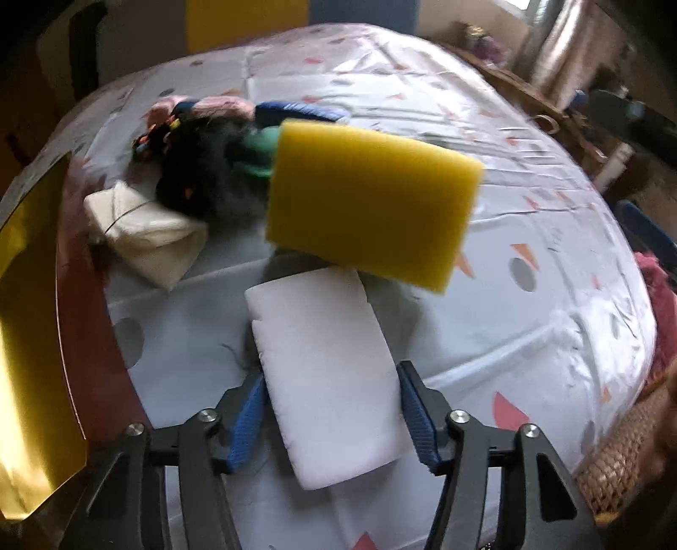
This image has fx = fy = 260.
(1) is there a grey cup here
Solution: No
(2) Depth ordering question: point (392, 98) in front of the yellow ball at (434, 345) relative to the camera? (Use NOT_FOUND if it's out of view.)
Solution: NOT_FOUND
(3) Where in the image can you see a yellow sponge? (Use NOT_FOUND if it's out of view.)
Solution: (372, 203)
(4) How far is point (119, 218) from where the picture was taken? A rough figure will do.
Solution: 124 millimeters
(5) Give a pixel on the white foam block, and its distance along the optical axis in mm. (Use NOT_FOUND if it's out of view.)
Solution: (326, 372), 108 millimeters
